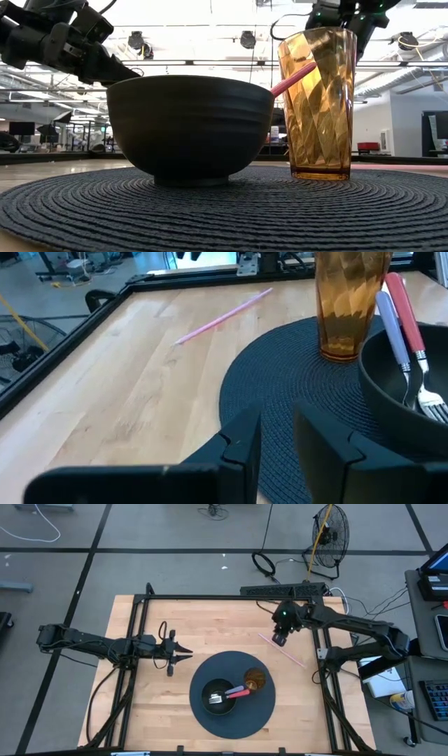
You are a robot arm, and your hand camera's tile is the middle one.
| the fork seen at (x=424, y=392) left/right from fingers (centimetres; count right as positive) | 17.0 |
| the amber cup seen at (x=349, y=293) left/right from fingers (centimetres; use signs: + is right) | 10.7 |
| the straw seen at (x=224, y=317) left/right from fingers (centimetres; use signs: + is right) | -6.2 |
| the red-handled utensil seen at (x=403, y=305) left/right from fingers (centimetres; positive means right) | 15.8 |
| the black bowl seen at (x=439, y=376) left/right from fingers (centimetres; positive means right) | 20.0 |
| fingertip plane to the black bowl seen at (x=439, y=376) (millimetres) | 166 |
